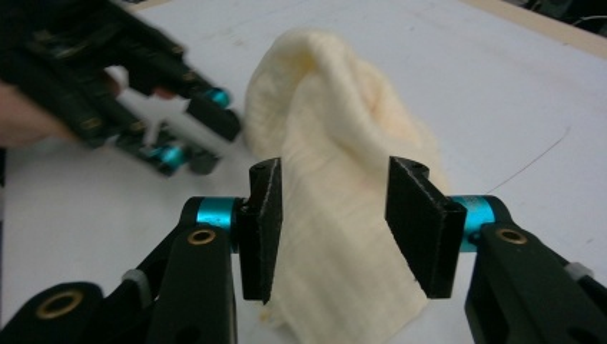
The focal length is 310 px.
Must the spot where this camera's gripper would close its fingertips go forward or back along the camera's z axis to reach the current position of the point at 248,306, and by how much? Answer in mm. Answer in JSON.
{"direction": "forward", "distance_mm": 59}

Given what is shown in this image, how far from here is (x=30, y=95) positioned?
167 mm

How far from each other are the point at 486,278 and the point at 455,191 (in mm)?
153

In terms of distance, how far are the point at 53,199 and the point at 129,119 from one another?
4.87 inches

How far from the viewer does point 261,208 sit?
0.073m

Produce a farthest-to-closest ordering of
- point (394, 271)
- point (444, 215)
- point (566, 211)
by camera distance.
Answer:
point (566, 211), point (394, 271), point (444, 215)

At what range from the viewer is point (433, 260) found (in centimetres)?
7.4

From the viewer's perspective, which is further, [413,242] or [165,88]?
[165,88]

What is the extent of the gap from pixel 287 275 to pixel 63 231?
0.165 meters

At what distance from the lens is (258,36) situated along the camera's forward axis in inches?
14.31

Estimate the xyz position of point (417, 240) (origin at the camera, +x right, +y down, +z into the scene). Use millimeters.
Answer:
(30, 18, 81)

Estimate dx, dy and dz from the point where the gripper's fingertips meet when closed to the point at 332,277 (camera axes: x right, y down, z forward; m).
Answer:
(0.006, 0.048, 0.047)

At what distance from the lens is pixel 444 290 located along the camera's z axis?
75mm

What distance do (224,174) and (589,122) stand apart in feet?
0.916

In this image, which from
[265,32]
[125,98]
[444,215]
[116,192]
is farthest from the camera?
[265,32]

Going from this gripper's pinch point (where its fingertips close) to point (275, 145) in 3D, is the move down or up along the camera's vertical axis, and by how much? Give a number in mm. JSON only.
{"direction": "up", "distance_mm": 25}

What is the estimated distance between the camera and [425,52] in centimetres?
31.3

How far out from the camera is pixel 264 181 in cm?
8.6

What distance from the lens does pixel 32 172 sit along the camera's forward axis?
0.829 ft

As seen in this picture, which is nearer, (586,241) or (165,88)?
(586,241)

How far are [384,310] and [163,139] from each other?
0.154 m

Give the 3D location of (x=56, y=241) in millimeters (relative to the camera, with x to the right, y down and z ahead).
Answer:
(-167, 47, 209)

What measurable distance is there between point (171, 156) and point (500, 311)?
166 mm

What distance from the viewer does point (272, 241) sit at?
0.272ft

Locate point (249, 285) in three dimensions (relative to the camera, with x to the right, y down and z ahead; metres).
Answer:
(-0.013, 0.027, 0.075)

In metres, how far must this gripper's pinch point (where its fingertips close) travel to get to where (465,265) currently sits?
0.114

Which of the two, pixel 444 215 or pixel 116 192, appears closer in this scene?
pixel 444 215
